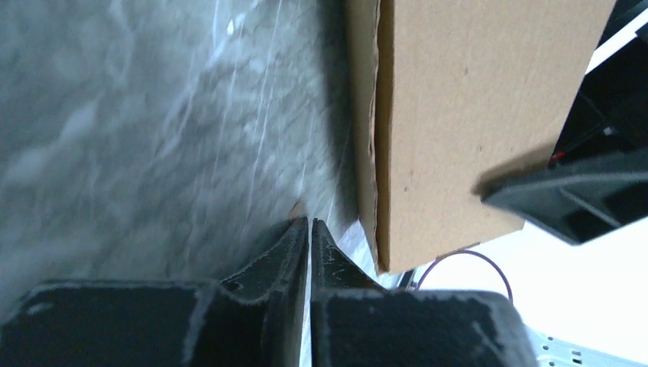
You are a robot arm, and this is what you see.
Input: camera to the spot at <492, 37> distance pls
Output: I'd say 4.6 inches.
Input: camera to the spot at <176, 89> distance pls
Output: I'd say 3.1 inches.
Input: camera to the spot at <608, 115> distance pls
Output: I'd say 7.4 inches.
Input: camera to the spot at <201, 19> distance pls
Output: I'd say 3.1 inches.
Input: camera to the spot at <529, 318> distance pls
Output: I'd say 26.4 inches.
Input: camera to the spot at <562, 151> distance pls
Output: I'd say 8.0 inches.
